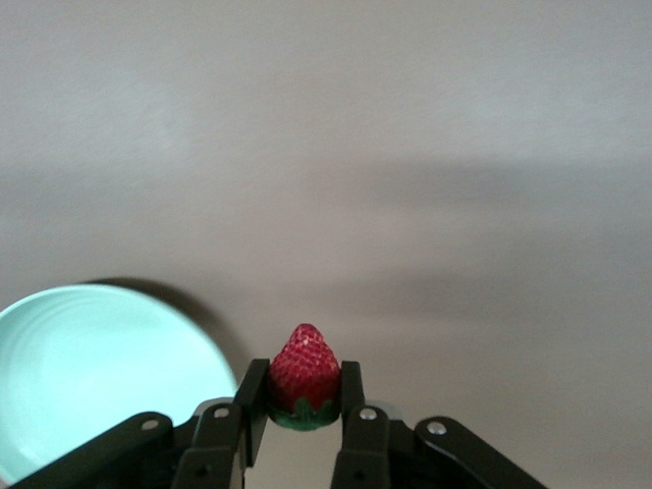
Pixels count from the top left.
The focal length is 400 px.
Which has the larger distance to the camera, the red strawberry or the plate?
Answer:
plate
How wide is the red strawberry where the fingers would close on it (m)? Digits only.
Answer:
0.027
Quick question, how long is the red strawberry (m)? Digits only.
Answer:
0.039
